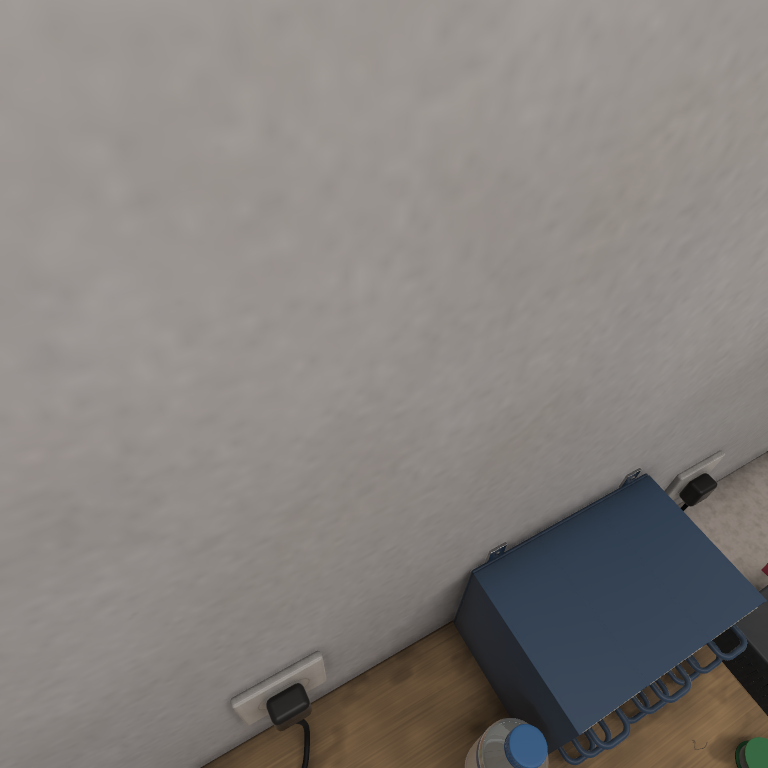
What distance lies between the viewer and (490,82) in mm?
191

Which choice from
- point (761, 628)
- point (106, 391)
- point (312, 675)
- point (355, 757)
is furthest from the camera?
point (761, 628)

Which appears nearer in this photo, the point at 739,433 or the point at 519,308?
the point at 519,308

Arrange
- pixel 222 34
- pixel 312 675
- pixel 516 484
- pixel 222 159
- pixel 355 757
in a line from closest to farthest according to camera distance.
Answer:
pixel 222 34, pixel 222 159, pixel 516 484, pixel 312 675, pixel 355 757

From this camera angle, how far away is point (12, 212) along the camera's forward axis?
0.484 ft

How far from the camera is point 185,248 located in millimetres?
179

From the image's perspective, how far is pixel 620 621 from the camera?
0.567m

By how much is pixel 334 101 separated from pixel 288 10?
27 millimetres

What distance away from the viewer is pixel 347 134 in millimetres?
179

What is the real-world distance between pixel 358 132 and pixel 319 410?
5.10 inches

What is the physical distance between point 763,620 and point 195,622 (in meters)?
0.714

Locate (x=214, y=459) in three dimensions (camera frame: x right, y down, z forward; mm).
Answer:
(-73, 33, 260)

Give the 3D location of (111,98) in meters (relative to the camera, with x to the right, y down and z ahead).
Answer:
(-0.064, -0.067, 0.141)

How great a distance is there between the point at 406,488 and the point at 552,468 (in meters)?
0.174

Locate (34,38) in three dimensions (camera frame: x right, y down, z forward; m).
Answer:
(-0.073, -0.072, 0.125)

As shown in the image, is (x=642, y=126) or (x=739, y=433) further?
(x=739, y=433)

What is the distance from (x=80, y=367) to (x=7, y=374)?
0.78 inches

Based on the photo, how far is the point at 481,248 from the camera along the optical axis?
9.78 inches

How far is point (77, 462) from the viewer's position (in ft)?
0.720

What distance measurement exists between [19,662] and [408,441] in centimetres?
22.6

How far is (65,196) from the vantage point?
0.496ft

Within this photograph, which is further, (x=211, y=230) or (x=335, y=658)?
(x=335, y=658)

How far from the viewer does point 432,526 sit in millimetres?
456
